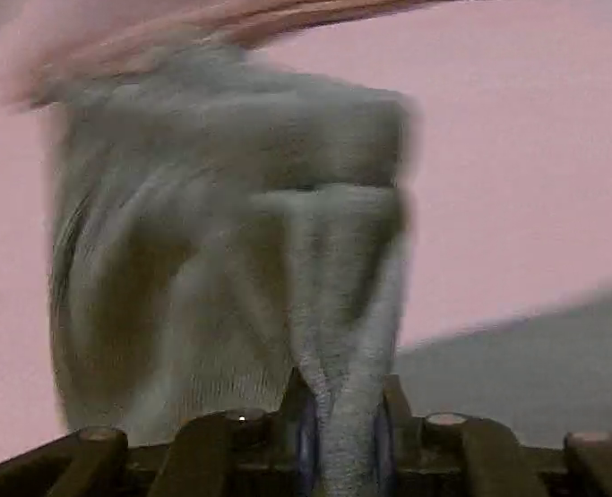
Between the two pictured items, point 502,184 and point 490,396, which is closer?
point 490,396

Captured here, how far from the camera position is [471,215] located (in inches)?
17.82

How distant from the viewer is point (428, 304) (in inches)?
15.62

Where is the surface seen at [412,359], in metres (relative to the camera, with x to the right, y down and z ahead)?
(0.057, 0.059, 0.351)

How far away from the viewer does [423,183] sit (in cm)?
49.9

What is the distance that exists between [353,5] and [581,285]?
53.9 cm

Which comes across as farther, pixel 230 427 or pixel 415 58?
pixel 415 58

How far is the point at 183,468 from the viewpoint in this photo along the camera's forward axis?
0.293 feet

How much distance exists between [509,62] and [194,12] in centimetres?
39.3

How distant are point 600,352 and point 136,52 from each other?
0.675 meters

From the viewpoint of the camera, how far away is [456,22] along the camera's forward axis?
723 millimetres

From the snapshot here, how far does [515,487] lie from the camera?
0.264 feet

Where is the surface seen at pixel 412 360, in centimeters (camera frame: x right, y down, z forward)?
(5.7, 6.0, 35.1)

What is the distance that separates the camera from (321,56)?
2.394 feet

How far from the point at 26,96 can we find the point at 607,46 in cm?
73.5

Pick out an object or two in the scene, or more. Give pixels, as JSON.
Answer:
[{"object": "pants", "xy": [226, 232]}]

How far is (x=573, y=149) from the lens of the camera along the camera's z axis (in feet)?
1.587
